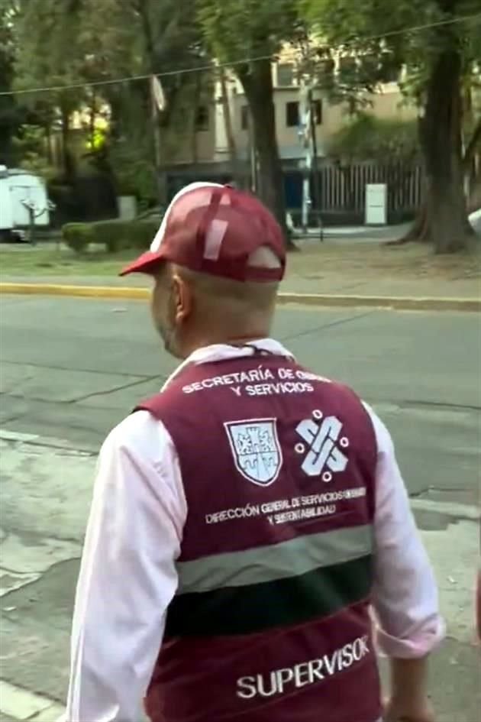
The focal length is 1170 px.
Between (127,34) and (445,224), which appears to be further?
(127,34)

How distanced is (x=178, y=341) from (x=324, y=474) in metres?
0.35

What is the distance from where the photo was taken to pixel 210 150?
151 ft

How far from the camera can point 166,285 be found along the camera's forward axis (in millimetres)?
2031

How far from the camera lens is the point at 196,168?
124 feet

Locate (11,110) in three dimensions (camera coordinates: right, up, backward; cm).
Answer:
(-812, 887, -4134)

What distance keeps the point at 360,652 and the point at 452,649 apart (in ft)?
8.42

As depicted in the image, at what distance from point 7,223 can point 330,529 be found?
29.6 meters

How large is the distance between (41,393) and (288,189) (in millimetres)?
29079

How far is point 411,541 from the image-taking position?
215 centimetres

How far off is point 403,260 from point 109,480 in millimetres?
18889

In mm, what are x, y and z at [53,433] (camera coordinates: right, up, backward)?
(-1345, -523, -8414)

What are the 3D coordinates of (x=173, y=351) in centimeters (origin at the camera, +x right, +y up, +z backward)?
(-12, 2, -209)

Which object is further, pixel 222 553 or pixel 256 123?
pixel 256 123

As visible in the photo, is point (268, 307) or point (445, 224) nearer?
point (268, 307)

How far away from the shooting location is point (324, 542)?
77.4 inches

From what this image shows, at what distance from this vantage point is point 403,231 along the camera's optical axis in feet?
101

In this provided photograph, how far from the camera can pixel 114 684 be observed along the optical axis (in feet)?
6.00

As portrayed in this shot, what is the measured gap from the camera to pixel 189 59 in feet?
96.5

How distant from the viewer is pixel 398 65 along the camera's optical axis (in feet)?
65.2

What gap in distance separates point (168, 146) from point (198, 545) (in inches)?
1393

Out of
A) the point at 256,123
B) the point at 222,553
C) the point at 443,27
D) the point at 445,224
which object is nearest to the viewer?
the point at 222,553

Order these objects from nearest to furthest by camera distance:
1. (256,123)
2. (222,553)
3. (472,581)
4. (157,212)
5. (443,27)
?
(222,553)
(472,581)
(443,27)
(256,123)
(157,212)
